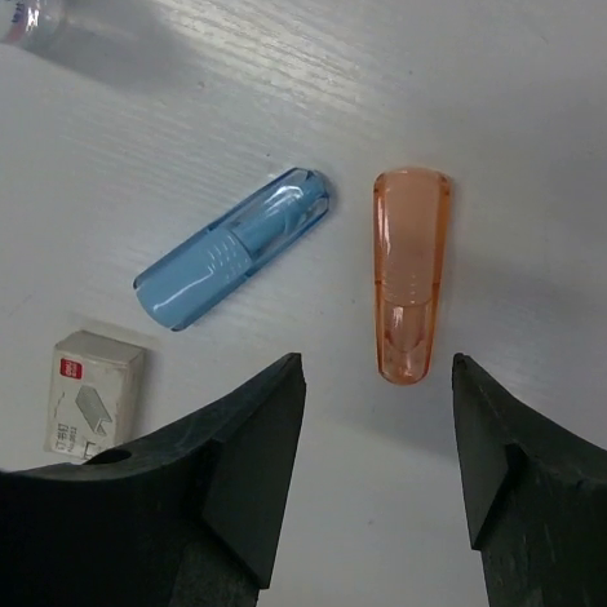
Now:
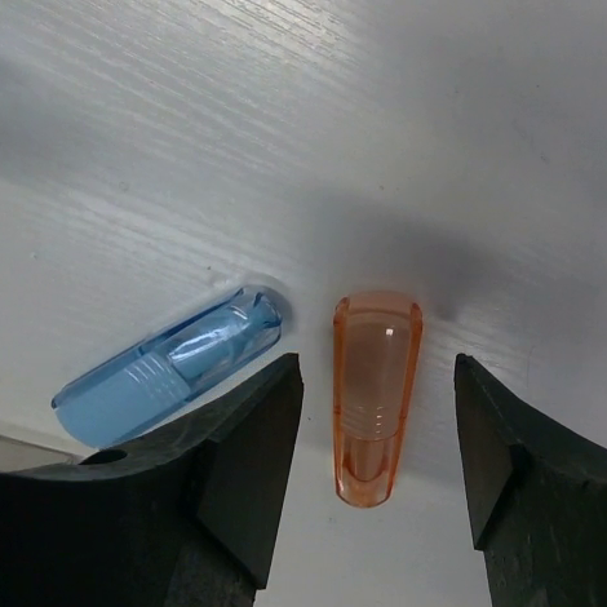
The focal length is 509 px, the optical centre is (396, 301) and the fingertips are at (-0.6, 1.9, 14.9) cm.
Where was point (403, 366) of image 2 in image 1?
[433, 235]
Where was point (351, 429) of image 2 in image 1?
[391, 297]
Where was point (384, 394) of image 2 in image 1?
[418, 262]
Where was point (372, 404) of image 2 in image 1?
[408, 272]
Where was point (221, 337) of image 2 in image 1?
[280, 211]
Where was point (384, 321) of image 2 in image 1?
[416, 191]
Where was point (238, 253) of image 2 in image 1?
[292, 139]
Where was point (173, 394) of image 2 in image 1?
[238, 268]
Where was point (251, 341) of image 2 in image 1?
[304, 215]
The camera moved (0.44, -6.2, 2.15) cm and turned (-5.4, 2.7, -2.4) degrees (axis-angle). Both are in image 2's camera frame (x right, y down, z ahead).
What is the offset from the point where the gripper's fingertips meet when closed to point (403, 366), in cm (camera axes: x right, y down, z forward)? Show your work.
In image 1: (433, 235)
Lens distortion: small
Corrected for the turn = (433, 235) rotated by (5.4, -2.7, 2.4) degrees = (413, 187)
Shift in y = 187 − 366 = -179 px
Pixels from centre = 187 − 301 = -114 px
Depth = (focal length × move down − pixels from centre × move ahead) / shift = (509 × (-6.2) − (-114) × 2.15) / (-179) = (-3155.8 − (-245.1)) / (-179) = -2910.7 / (-179) = 16.3 cm
Right of the camera = (x − centre x) × depth / focal length = (403 − 396) × 16.3 / 509 = 0.2 cm
Down from the camera = (y − centre y) × depth / focal length = (366 − 301) × 16.3 / 509 = 2.1 cm
From the fingertips = (right, down, depth) − fingertips = (0.2, 2.1, 16.3) − (-0.6, 1.9, 14.9) = (0.8, 0.2, 1.4) cm
Between the fingers? maybe
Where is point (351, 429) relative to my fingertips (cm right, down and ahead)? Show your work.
In image 1: (391, 297)
Lens distortion: small
Corrected for the turn = (391, 297) rotated by (5.4, -2.7, 2.4) degrees = (368, 248)
Shift in y = 248 − 429 = -181 px
Pixels from centre = 248 − 301 = -53 px
Depth = (focal length × move down − pixels from centre × move ahead) / shift = (509 × (-6.2) − (-53) × 2.15) / (-181) = (-3155.8 − (-113.95)) / (-181) = -3041.85 / (-181) = 16.8 cm
Right of the camera = (x − centre x) × depth / focal length = (351 − 396) × 16.8 / 509 = -1.5 cm
Down from the camera = (y − centre y) × depth / focal length = (429 − 301) × 16.8 / 509 = 4.2 cm
From the fingertips = (right, down, depth) − fingertips = (-1.5, 4.2, 16.8) − (-0.6, 1.9, 14.9) = (-0.9, 2.3, 1.9) cm
Between the fingers? no
